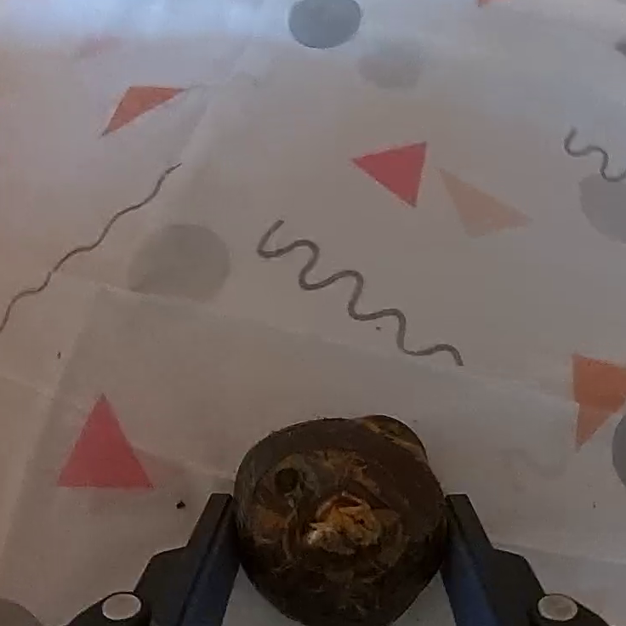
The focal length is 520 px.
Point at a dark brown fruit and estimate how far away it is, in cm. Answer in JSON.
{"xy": [341, 520], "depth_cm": 9.6}
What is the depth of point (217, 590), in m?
0.091
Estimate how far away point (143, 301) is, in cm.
14.1
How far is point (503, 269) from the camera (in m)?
0.148
